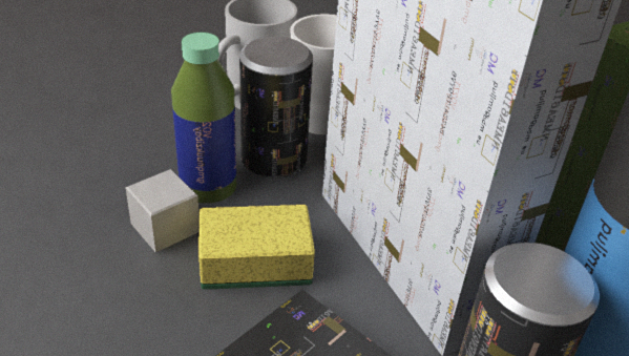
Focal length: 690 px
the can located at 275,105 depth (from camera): 60.9 centimetres
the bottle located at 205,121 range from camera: 57.5 centimetres
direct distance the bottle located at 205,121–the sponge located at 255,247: 11.8 centimetres
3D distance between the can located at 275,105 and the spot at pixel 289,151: 5.5 centimetres
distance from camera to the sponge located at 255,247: 53.7 centimetres
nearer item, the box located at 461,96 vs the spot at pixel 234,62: the box located at 461,96
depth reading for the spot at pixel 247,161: 66.2 centimetres
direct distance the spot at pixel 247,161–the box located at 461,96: 29.3 centimetres
